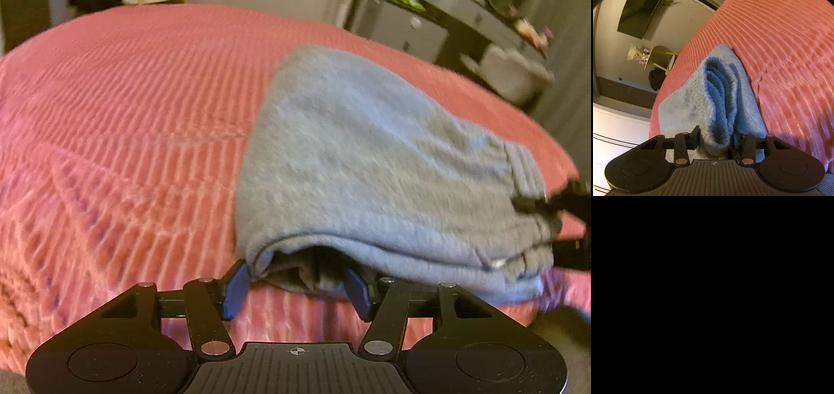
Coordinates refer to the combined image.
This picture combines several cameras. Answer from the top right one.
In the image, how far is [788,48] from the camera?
136mm

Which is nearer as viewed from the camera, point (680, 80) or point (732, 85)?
point (732, 85)

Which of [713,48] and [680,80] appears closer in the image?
[713,48]

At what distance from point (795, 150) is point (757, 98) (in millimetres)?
118

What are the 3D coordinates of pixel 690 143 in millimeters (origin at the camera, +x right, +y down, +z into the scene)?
(-22, 36, 93)

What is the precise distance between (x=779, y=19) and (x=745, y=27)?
0.089 m

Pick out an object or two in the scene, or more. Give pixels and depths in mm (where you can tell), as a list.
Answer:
- dark screen [636,18]
- pants [718,105]
- bedspread [789,67]: 134 mm

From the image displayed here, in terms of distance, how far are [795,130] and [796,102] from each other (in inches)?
1.43

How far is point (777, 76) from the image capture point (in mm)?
149

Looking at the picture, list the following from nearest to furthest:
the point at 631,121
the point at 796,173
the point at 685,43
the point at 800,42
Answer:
the point at 796,173
the point at 800,42
the point at 631,121
the point at 685,43

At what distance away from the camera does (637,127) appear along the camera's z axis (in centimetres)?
145.1

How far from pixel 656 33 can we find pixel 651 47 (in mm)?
280

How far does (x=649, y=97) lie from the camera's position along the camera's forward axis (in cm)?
256.7

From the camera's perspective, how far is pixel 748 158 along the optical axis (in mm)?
61

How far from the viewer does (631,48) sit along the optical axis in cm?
126.3

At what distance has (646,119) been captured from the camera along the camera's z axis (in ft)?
5.218

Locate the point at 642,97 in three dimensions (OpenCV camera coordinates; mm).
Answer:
(-1920, -146, 2498)

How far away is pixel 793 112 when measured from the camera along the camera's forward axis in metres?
0.122
